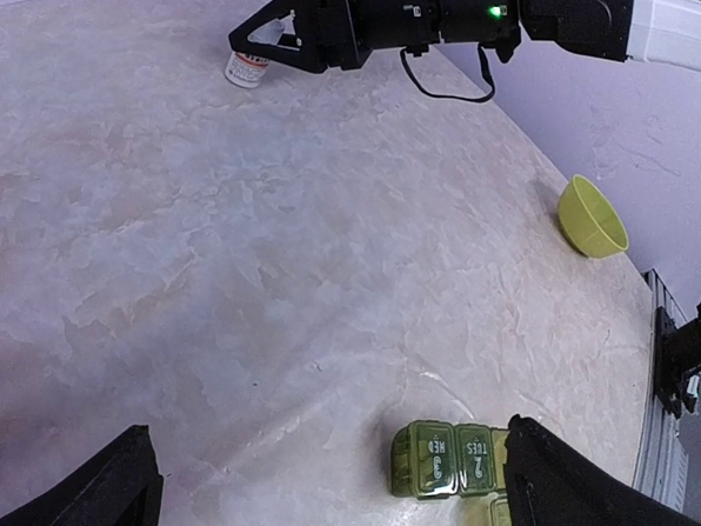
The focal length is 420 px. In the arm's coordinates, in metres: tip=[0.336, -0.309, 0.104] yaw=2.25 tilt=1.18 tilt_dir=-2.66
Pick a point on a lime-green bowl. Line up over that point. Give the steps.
Lime-green bowl: at (592, 226)
Spot straight below the gripper: (236, 481)
Error right in the image ≈ 0.354 m
Error up in the image ≈ 0.243 m
Image right, in the arm's axes = (cos(yaw), sin(yaw)) = (cos(2.25), sin(2.25)) = (-0.628, 0.778)
Image up, in the arm's axes = (-sin(yaw), cos(yaw)) = (-0.778, -0.628)
Move = error right · image right + error up · image up = 0.354 · (-0.628, 0.778) + 0.243 · (-0.778, -0.628) = (-0.411, 0.123) m
Target = tip + move = (0.336, -0.309) + (-0.411, 0.123) = (-0.075, -0.186) m
Length of the move = √((-0.411)² + 0.123²) = 0.429 m
Lined up before the move (within 0.02 m)? 0.429 ≥ 0.02, so no
